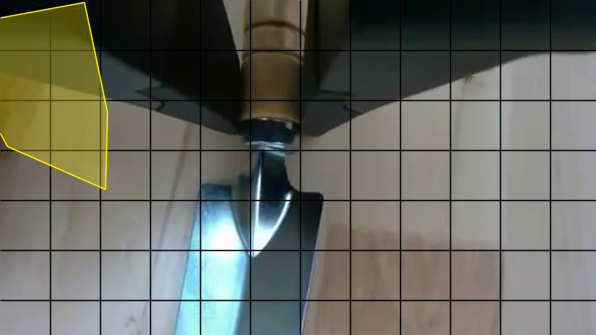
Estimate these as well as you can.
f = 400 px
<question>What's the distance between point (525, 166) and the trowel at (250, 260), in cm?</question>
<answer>Looks like 7.6 cm.</answer>
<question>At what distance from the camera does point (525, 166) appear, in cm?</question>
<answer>Maybe 10.3 cm.</answer>
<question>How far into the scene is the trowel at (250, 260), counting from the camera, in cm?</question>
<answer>9.2 cm, roughly.</answer>
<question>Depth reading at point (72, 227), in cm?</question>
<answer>Somewhere near 10.3 cm.</answer>
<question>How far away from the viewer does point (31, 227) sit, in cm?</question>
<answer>Point (31, 227) sits about 10.3 cm away.</answer>
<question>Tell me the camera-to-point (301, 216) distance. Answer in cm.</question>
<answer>Depth: 9.7 cm.</answer>
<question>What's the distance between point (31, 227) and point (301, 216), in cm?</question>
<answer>About 7.0 cm.</answer>
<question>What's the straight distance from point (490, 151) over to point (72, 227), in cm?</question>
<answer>Somewhere around 11.2 cm.</answer>
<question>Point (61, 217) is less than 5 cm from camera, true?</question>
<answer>no</answer>
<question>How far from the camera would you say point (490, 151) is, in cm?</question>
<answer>It's roughly 10.5 cm from the lens.</answer>
